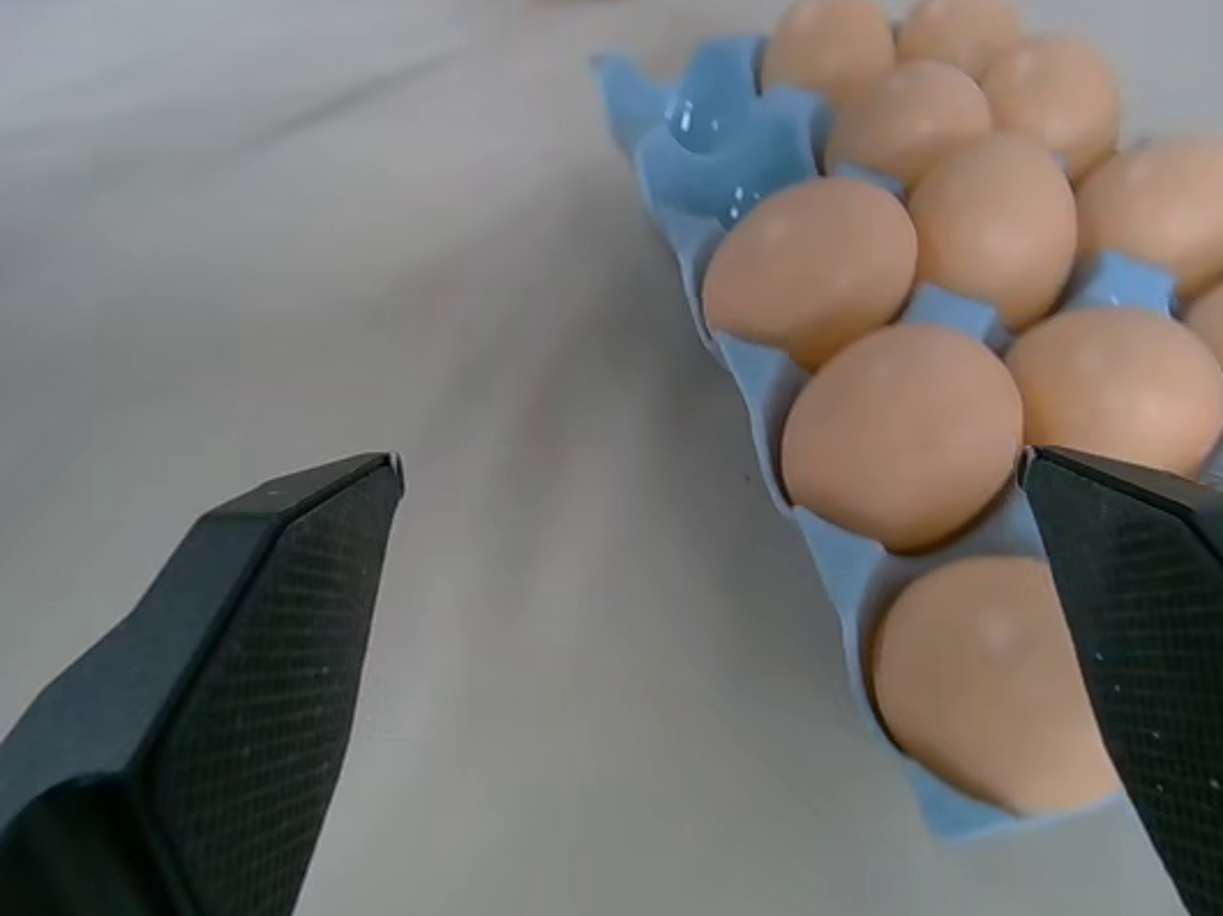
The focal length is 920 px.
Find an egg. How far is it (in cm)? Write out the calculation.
Position in the image: (901, 441)
Edge pixels: (809, 383), (1005, 481)
Apparent span = √((1005 - 809)² + (481 - 383)²) = 219 px
Real span ≈ 4.0 cm
Depth = focal length × real span / apparent span = 920 × 4.0 / 219 = 16.8 cm
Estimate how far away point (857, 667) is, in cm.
15.0
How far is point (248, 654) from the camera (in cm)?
6.5
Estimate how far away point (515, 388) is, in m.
0.223
